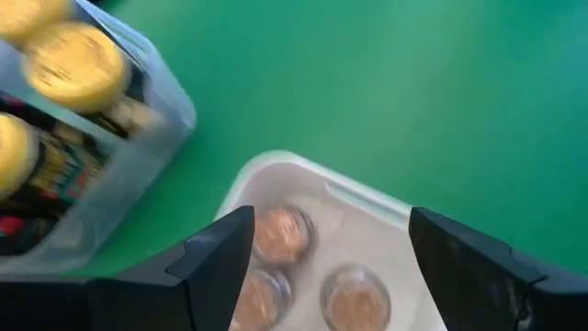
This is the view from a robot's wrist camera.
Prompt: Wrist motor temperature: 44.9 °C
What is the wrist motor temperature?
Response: 44.9 °C

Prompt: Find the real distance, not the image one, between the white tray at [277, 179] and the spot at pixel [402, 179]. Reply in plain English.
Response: The straight-line distance between the white tray at [277, 179] and the spot at pixel [402, 179] is 4.0 inches.

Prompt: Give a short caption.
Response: An open gripper hovers over a white tray on a green surface.

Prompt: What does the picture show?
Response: A black two-fingered gripper is over a white tray holding small round items, with a bin of yellow-topped items nearby on a green surface.

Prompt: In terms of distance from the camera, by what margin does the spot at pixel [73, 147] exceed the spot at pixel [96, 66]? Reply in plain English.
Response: Taking the spot at pixel [96, 66] as the reference, the spot at pixel [73, 147] is farther away by 1.0 inches.

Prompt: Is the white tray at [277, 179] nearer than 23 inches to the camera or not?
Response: Yes.

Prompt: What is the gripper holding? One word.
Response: Nothing

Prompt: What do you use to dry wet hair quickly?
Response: A hair dryer

